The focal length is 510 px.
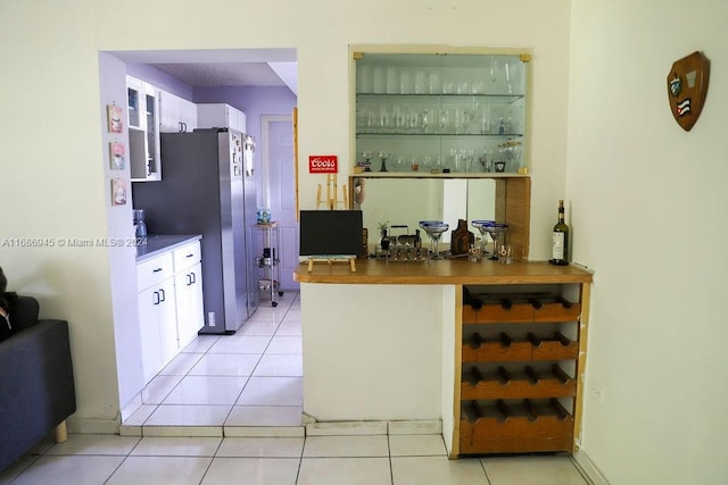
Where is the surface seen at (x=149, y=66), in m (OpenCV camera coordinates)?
(-2.02, -1.66, 4.75)

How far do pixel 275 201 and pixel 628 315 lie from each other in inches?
182

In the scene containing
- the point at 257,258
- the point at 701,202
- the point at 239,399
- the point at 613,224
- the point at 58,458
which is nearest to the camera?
the point at 701,202

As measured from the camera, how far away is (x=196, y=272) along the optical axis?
4.32 metres

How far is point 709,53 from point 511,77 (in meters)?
1.21

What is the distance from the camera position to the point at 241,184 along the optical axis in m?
4.78

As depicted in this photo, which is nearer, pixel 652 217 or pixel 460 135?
pixel 652 217

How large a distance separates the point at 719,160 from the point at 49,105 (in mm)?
3035

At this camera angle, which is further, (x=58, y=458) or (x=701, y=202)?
(x=58, y=458)

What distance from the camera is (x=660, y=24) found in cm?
189

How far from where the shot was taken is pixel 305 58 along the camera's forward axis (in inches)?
105

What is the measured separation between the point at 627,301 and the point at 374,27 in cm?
181

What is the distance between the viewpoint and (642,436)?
2006 millimetres

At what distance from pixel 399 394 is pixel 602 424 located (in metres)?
1.04

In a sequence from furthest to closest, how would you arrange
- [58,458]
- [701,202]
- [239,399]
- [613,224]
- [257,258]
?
[257,258] → [239,399] → [58,458] → [613,224] → [701,202]

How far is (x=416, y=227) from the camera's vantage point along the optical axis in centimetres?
299

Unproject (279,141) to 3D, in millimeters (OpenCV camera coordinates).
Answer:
(-1009, -1205, 6016)

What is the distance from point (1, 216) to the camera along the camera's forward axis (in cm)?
275

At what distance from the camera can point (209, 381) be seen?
3.49 m

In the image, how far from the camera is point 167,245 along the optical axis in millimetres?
3746

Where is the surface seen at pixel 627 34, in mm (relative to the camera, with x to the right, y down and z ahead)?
(1100, -870, 2111)

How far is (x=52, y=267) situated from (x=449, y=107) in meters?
2.36

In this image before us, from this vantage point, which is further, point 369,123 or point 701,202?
point 369,123
